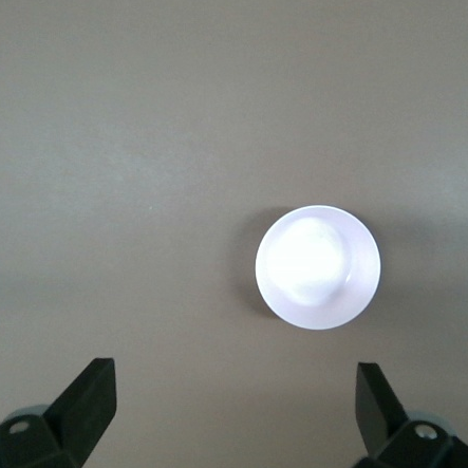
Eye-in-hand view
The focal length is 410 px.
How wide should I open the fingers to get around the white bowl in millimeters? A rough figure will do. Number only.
126

